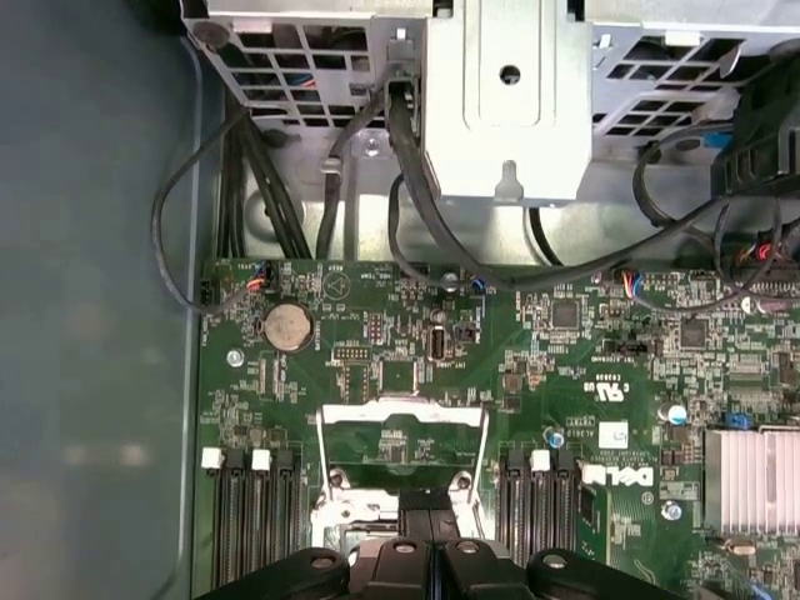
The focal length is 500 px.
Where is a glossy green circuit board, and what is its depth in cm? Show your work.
Pixel: (568, 361)
Edge pixels: (197, 427), (703, 431)
Apparent span = √((703 − 197)² + (431 − 427)²) = 506 px
Physical span ≈ 22.5 cm
Depth = focal length × physical span ÷ apparent span = 500 × 22.5 ÷ 506 = 22.2 cm
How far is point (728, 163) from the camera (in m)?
0.17
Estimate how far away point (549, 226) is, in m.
0.24
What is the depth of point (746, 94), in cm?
17.4
